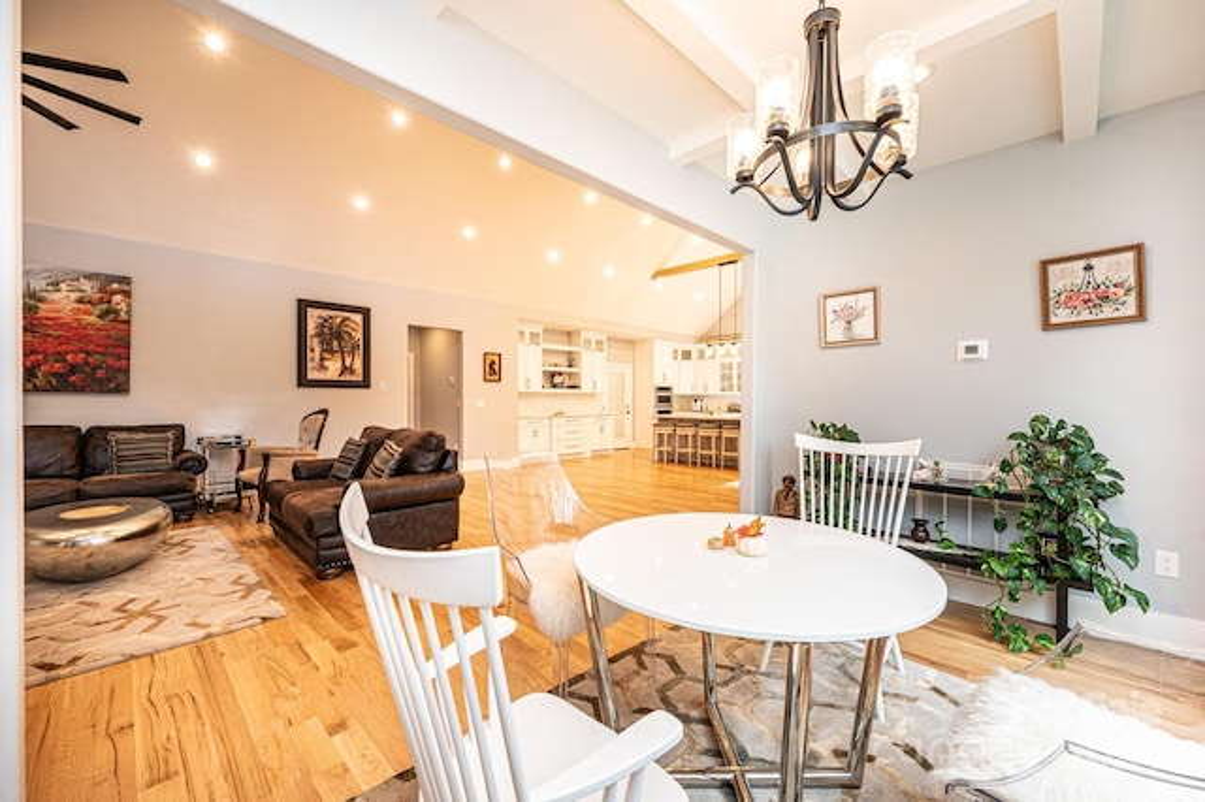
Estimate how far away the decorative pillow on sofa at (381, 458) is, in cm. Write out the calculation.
Endpoints: (389, 439), (370, 478)
Physical size: about 32.7 cm
Apparent size = sqrt((389 - 370)^2 + (478 - 439)^2) = 43 px
Focal length: about 460 px
Depth = focal length * physical size / apparent size = 460 * 32.7 / 43 = 349.8 cm
